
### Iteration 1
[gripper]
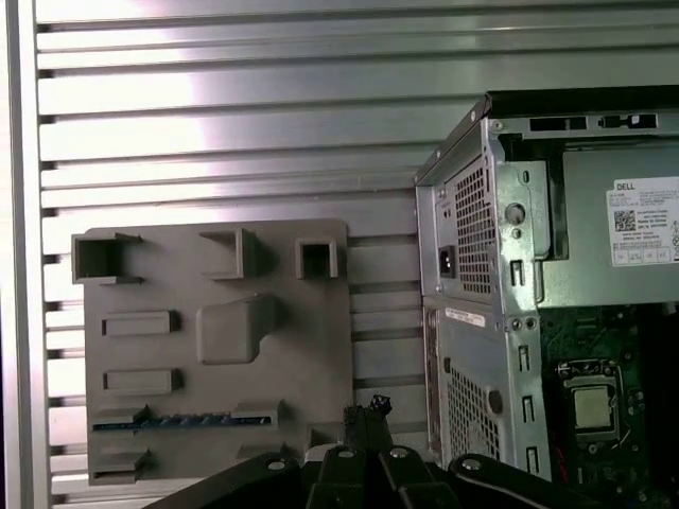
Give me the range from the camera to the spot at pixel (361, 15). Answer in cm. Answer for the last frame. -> 36.5 centimeters

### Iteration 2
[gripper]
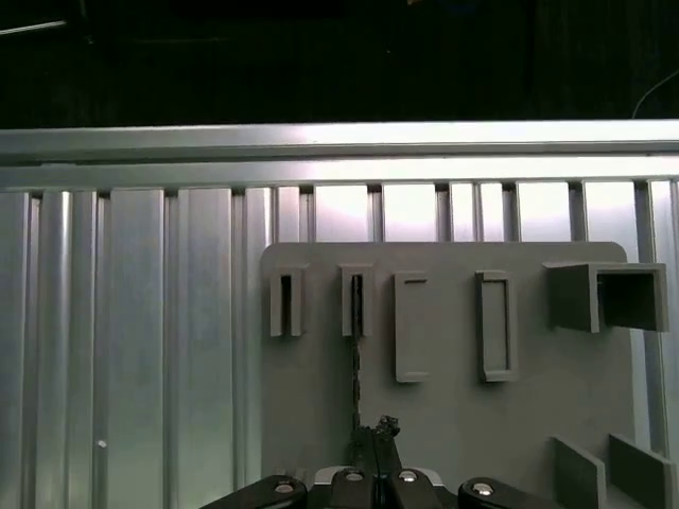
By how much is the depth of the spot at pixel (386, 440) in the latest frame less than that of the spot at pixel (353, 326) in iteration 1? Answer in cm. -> 20.5 centimeters
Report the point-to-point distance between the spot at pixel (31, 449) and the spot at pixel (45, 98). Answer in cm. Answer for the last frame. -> 107.9 centimeters
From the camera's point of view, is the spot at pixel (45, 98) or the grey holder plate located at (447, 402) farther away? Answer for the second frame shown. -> the spot at pixel (45, 98)
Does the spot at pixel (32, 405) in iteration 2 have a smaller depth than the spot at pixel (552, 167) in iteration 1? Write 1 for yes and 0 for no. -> 0
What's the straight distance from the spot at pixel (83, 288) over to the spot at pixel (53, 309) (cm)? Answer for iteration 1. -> 3.5 centimeters
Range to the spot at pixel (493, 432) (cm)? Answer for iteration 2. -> 23.1 centimeters
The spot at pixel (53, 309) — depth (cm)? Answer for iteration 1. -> 35.1 centimeters
